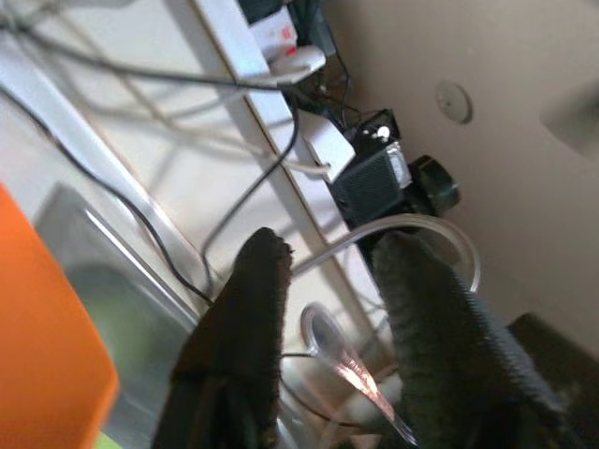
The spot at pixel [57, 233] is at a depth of 30.5 centimeters.
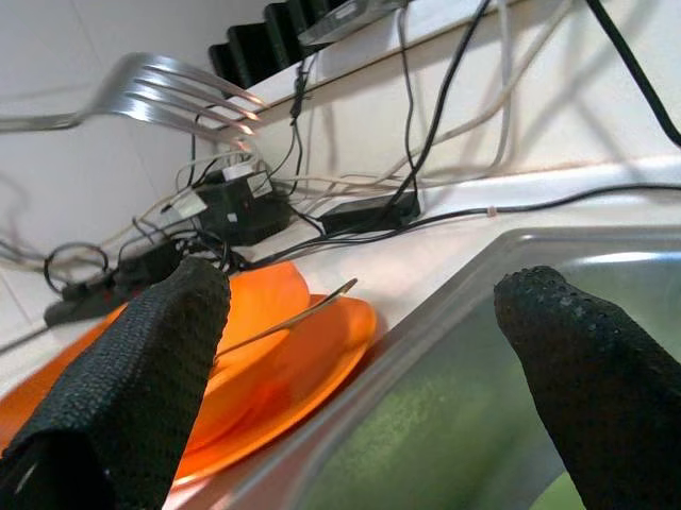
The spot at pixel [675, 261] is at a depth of 29.1 centimeters.
